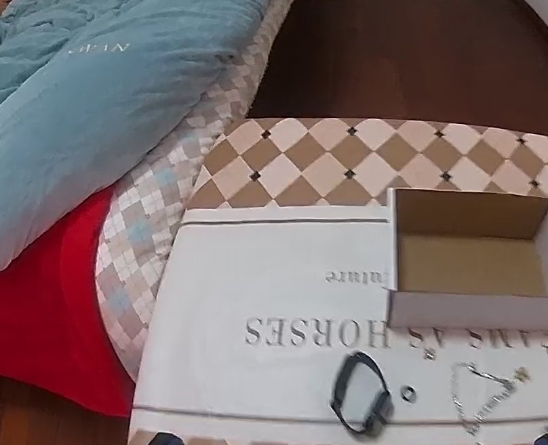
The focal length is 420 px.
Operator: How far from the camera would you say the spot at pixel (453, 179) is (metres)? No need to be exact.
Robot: It's 0.49 metres away.
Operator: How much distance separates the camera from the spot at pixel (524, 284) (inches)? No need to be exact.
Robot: Depth: 15 inches.
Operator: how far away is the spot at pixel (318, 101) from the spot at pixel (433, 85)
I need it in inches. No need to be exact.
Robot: My estimate is 16 inches.
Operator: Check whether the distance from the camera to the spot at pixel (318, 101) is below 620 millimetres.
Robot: no
